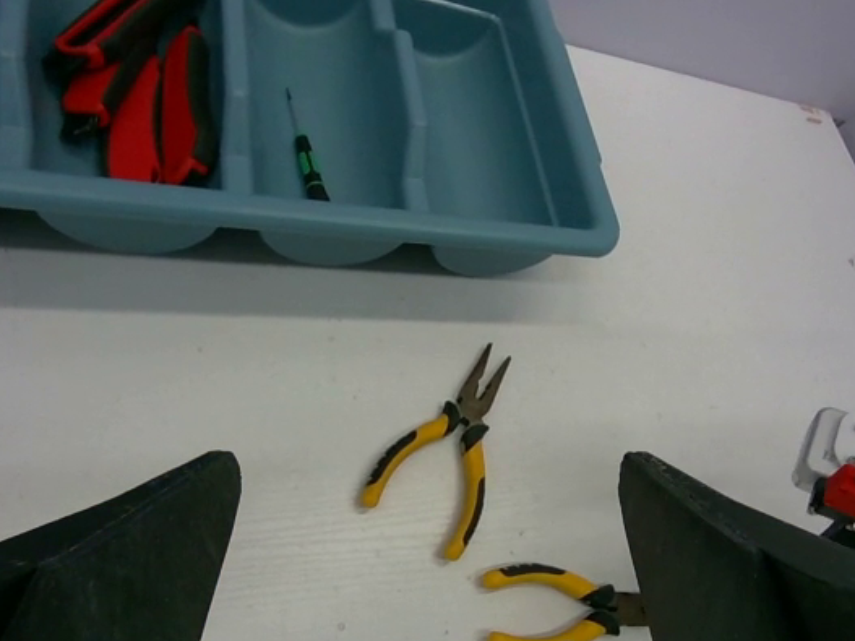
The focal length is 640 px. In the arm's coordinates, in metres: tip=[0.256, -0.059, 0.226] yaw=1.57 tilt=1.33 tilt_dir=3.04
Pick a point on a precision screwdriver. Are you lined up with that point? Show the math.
Precision screwdriver: at (305, 154)
Spot straight below the gripper: (277, 591)
Gap right in the image ≈ -0.016 m (as if seen from straight overhead; perspective puts the point's pixel right of the landing spot)
Gap up in the image ≈ 0.302 m
Image right, in the arm's axes = (cos(yaw), sin(yaw)) = (cos(1.57), sin(1.57)) = (0.001, 1.000)
Image up, in the arm's axes = (-sin(yaw), cos(yaw)) = (-1.000, 0.001)
Move = gap right × image right + gap up × image up = -0.016 × (0.001, 1.000) + 0.302 × (-1.000, 0.001) = (-0.302, -0.016) m
Target = tip + move = (0.256, -0.059) + (-0.302, -0.016) = (-0.046, -0.075) m
Length of the move = √((-0.302)² + (-0.016)²) = 0.302 m
Lined up (within 0.02 m)? 0.302 ≥ 0.02, so no
